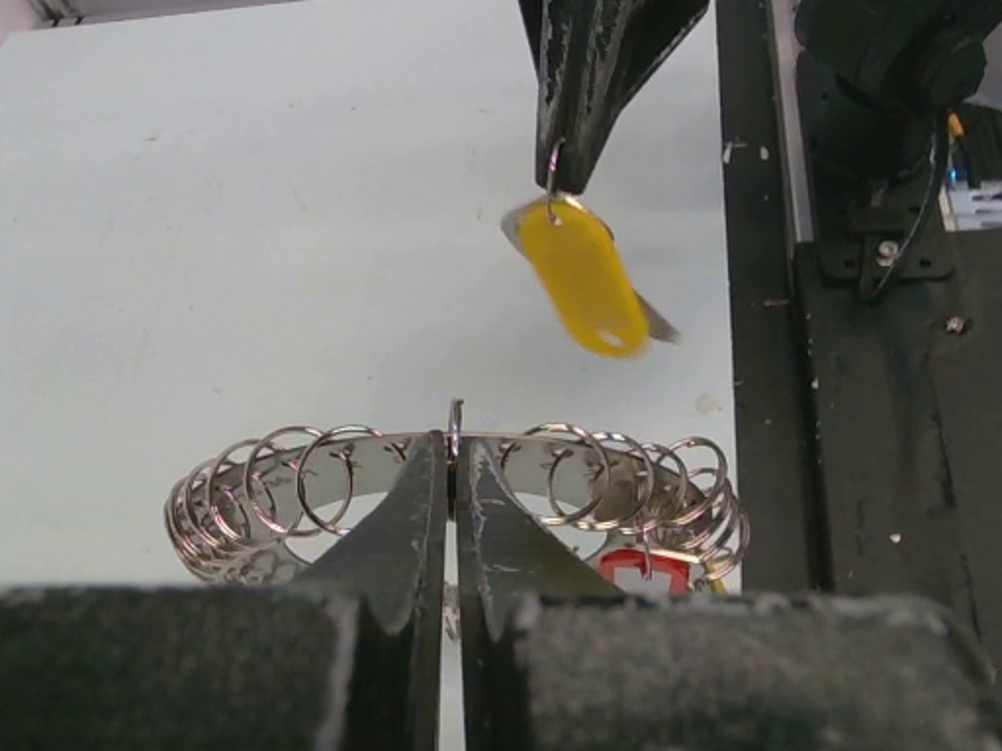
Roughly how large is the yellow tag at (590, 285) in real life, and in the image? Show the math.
Actual size ≈ 4.2 cm
Edge pixels: (543, 201), (629, 355)
Apparent size = √((629 - 543)² + (355 - 201)²) = 176 px
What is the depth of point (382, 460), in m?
0.16
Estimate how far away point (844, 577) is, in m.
0.37
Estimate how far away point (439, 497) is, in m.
0.11
